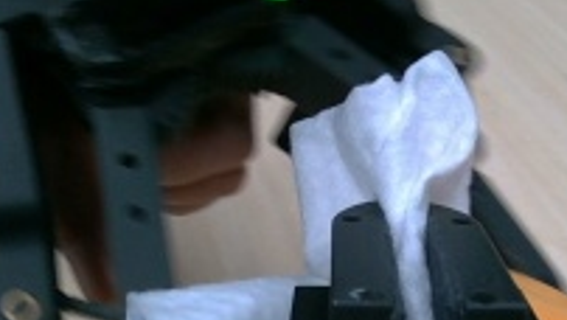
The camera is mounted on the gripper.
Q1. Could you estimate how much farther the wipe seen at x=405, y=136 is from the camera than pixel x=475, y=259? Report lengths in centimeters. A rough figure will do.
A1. 4 centimeters

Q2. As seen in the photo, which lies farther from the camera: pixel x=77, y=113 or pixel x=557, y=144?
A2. pixel x=557, y=144

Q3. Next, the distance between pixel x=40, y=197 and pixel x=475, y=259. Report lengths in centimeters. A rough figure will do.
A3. 8 centimeters

